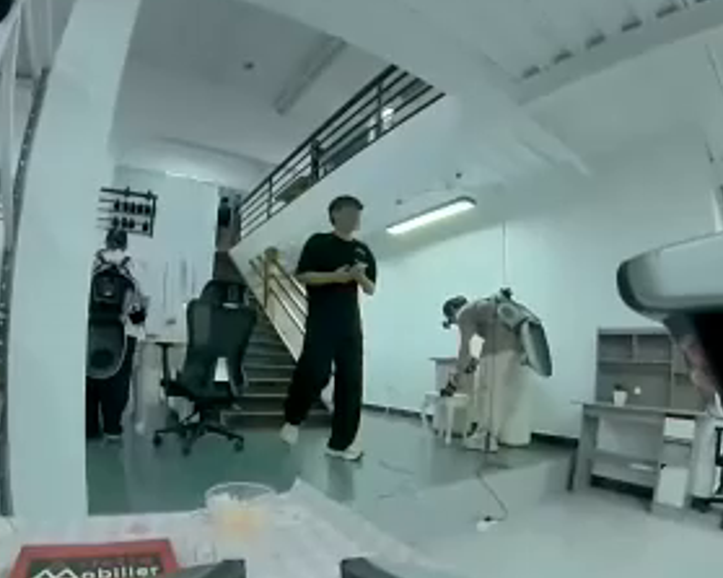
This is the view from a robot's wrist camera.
[request] The surface at <514, 501> from the surface at <224, 133>, distance in m? Just the number.
[reply] 6.8
[request] Does the photo show a small cup? Write 1 for yes and 0 for no.
[reply] 1
